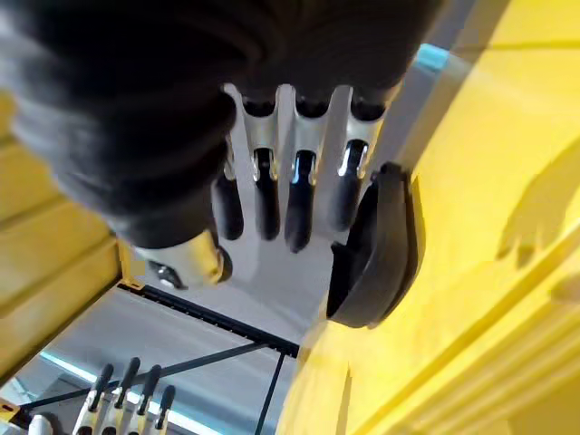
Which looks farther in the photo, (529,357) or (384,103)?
(529,357)

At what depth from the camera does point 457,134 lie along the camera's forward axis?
28.8cm

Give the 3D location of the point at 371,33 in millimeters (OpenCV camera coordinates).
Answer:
(24, -49, 71)

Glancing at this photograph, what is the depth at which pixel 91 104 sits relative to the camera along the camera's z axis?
0.052 metres

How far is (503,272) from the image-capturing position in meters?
0.158

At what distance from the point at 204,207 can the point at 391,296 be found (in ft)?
0.754

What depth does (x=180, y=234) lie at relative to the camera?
8.2cm

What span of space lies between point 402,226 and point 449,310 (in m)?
0.106

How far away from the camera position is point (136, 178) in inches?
2.65

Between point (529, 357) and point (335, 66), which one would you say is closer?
point (335, 66)

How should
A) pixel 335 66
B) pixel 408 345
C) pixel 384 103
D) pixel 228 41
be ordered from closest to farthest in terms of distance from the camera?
1. pixel 228 41
2. pixel 335 66
3. pixel 384 103
4. pixel 408 345

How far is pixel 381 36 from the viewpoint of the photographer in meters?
0.073

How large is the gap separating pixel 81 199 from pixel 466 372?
0.687 ft

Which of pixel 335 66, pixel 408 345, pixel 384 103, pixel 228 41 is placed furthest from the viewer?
pixel 408 345

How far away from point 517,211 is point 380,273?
11.4 centimetres

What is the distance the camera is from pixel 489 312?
156mm

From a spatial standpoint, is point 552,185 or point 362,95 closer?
point 362,95

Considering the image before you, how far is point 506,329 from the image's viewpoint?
0.487 feet

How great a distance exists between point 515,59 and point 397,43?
0.788ft

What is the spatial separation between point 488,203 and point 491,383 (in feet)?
0.370

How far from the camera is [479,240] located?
18.9 cm

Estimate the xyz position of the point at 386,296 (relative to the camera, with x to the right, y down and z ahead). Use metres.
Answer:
(0.100, 0.060, 0.260)

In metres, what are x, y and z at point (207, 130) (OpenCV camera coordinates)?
(-0.016, -0.024, 0.067)
